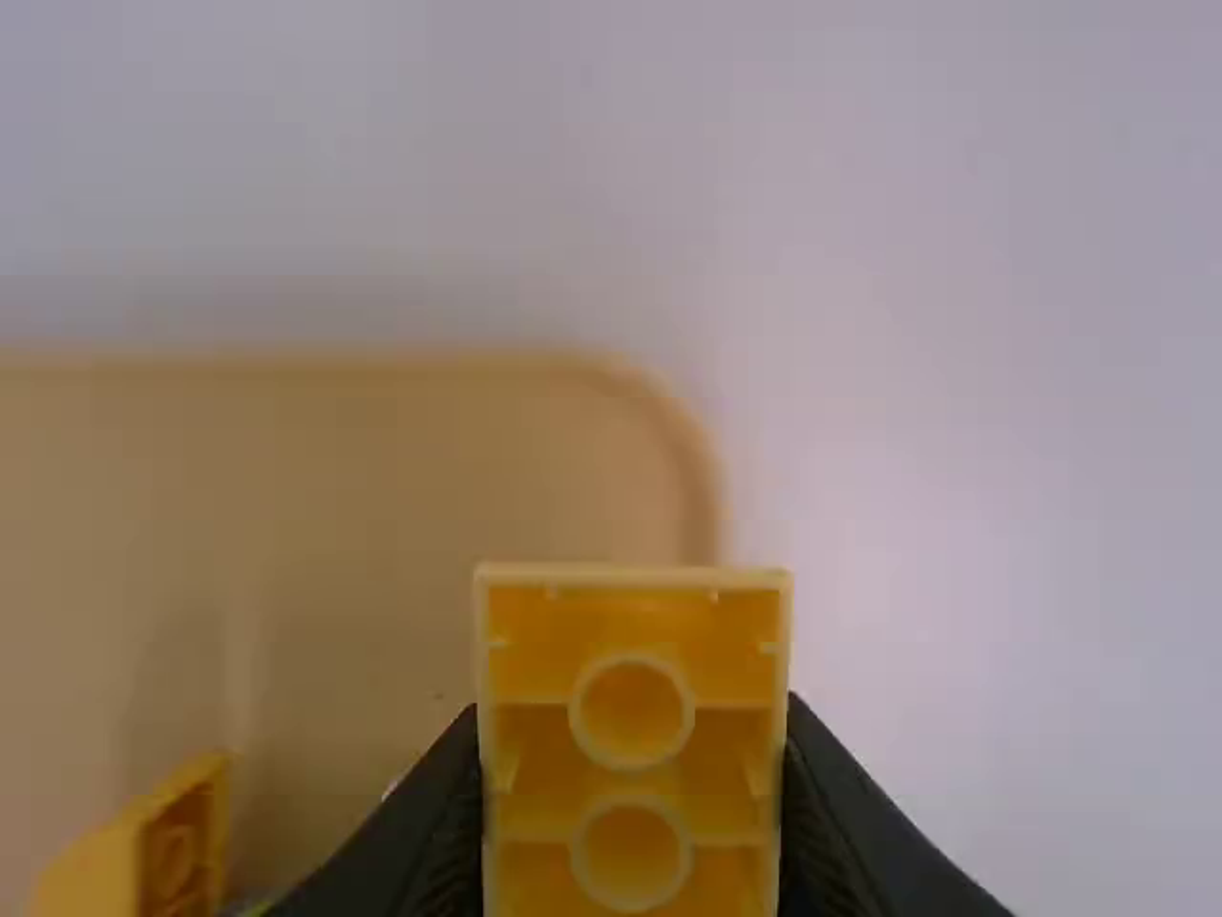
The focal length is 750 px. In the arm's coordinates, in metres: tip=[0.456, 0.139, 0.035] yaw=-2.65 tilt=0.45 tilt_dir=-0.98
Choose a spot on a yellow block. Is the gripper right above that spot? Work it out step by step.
Yellow block: at (631, 725)
Going straight down, the gripper lands at: (631, 736)
Error right in the picture: about 0.000 m
Error up in the picture: about 0.007 m
Picture right, in the arm's axes = (cos(yaw), sin(yaw)) = (cos(-2.65), sin(-2.65)) = (-0.882, -0.472)
Picture up, in the arm's axes = (-sin(yaw), cos(yaw)) = (0.472, -0.882)
Move = error right * picture right + error up * picture up = 0.000 * (-0.882, -0.472) + 0.007 * (0.472, -0.882) = (0.003, -0.006) m
Target = tip + move = (0.456, 0.139) + (0.003, -0.006) = (0.459, 0.133) m
Length of the move = sqrt(0.003^2 + (-0.006)^2) = 0.007 m
Lined up (within 0.02 m)? 0.007 < 0.02, so yes
